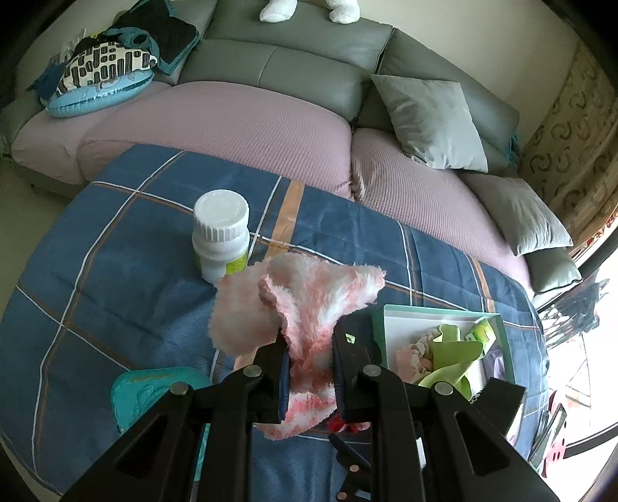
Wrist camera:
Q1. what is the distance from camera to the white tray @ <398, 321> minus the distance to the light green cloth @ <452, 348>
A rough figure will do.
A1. 0.06 metres

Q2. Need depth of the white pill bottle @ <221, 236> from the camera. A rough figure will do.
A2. 0.19 metres

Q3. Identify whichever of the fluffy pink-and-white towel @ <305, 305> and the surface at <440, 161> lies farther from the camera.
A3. The surface at <440, 161>

